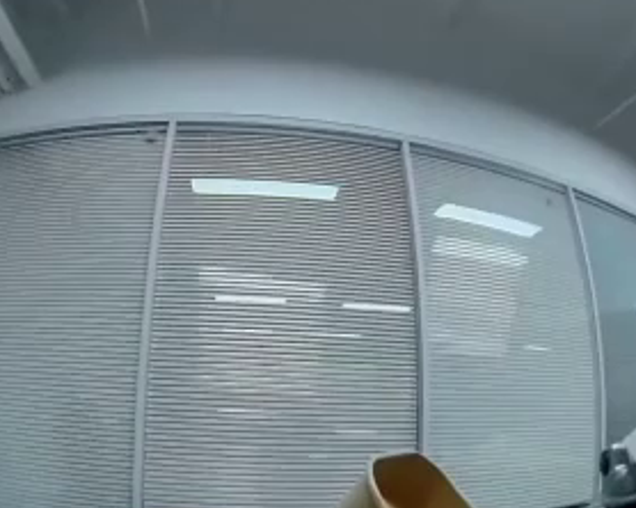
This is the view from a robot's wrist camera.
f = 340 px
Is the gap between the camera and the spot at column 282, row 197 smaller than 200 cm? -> yes
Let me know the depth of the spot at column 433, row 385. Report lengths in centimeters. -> 132.4 cm or so.
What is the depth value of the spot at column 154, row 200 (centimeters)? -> The camera is 142.8 cm from the spot at column 154, row 200.
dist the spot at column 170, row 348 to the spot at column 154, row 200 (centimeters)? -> I get 65.8 cm.
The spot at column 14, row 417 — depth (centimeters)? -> Around 93.5 cm.
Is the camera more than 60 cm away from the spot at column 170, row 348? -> yes
